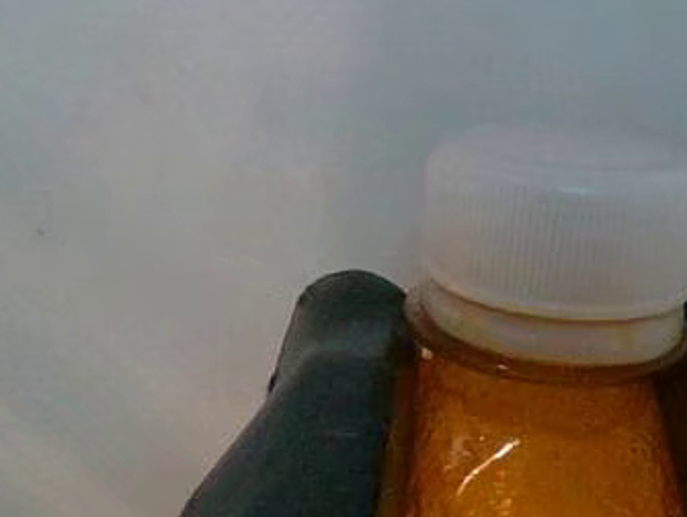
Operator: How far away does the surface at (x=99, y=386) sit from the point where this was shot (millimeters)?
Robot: Approximately 120 mm.
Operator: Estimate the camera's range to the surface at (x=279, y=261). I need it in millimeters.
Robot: I'd estimate 107 mm.
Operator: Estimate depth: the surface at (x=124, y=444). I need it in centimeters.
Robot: That's 12.2 cm.
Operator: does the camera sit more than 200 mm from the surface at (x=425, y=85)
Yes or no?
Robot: No
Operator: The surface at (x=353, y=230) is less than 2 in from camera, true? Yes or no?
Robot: No
